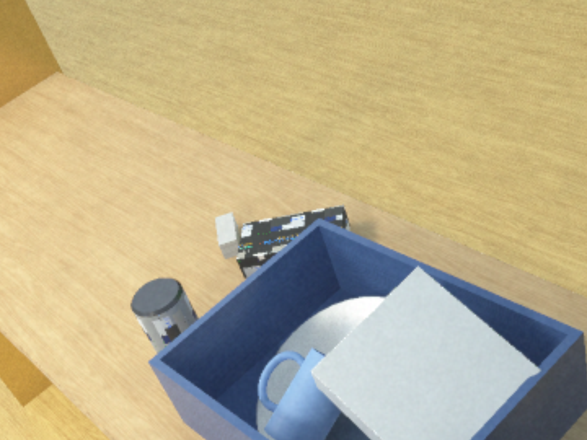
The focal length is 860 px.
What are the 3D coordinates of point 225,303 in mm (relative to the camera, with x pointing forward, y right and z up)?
(1071, -85, -105)

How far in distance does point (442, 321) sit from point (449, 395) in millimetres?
78

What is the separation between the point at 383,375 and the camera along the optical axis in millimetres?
870

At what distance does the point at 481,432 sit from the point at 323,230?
40.4 centimetres

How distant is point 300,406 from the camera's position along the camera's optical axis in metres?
0.948

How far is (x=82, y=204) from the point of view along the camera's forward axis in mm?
1598

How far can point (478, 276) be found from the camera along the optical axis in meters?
1.154

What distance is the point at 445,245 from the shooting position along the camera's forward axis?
1222 mm

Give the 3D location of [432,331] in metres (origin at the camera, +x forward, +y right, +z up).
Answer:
(0.884, 0.144, -0.115)

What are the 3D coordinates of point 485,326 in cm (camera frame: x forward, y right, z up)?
(87.9, 19.7, -10.9)

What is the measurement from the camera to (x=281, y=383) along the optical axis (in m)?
1.073

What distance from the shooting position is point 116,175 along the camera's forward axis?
5.395 feet

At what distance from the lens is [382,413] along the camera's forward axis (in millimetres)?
853

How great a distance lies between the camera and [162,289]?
1.148 m
